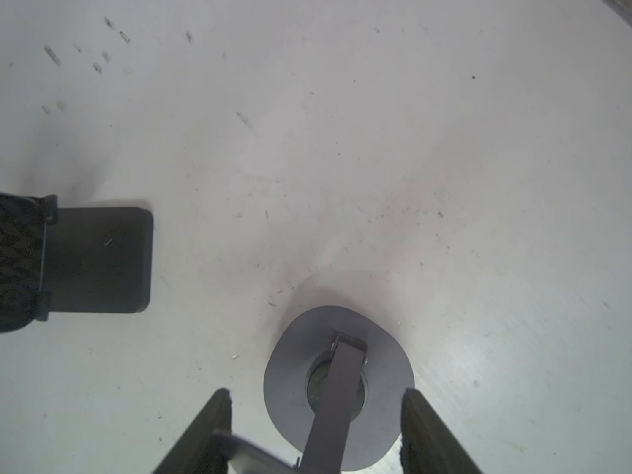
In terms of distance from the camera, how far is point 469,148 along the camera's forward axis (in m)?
0.191

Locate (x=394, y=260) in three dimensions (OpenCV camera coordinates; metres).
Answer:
(0.052, 0.015, 0.188)

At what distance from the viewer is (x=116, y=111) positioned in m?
0.219

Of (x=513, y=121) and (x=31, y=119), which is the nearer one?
(x=513, y=121)

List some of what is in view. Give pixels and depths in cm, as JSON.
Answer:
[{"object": "empty round-based grey phone stand", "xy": [383, 374], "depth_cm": 16.3}]

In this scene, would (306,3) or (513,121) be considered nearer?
(513,121)

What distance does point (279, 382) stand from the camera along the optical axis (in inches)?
6.66

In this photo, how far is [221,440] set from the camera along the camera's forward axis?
0.070 m

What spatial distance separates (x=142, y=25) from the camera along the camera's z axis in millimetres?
225

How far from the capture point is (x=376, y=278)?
7.41 inches

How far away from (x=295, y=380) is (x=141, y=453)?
0.127 m

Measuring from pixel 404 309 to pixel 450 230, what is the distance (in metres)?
0.057

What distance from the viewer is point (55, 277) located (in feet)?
0.641

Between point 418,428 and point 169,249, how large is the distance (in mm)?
189

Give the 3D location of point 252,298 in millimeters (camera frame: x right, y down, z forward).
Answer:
(-44, 41, 194)

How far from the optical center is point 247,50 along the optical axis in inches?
8.45

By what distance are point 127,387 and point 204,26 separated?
0.260 meters
